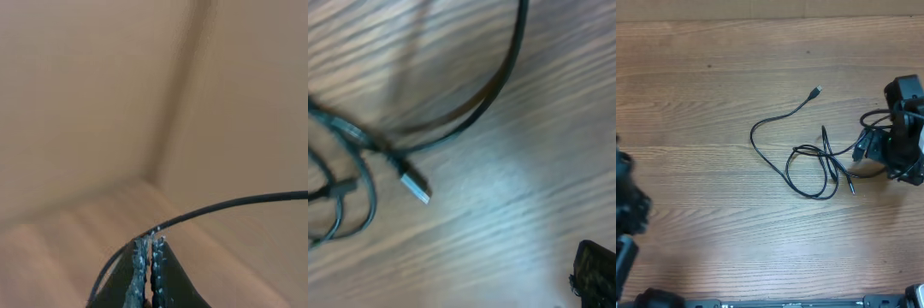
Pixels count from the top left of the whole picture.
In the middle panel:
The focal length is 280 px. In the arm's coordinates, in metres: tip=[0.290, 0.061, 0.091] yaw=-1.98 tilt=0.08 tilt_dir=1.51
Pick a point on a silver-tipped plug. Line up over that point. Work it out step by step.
Silver-tipped plug: at (416, 188)
Where the gripper would land: (452, 139)
Error right in the image ≈ -0.025 m
Error up in the image ≈ -0.038 m
Image right, in the arm's axes = (cos(yaw), sin(yaw)) = (cos(-1.98), sin(-1.98)) = (-0.398, -0.917)
Image up, in the arm's axes = (-sin(yaw), cos(yaw)) = (0.917, -0.398)
Move = error right × image right + error up × image up = -0.025 × (-0.398, -0.917) + (-0.038) × (0.917, -0.398) = (-0.025, 0.038) m
Target = tip + move = (0.290, 0.061) + (-0.025, 0.038) = (0.265, 0.099) m
Distance to move = √((-0.025)² + 0.038²) = 0.045 m
Lined up before the move (within 0.02 m)? 0.045 ≥ 0.02, so no
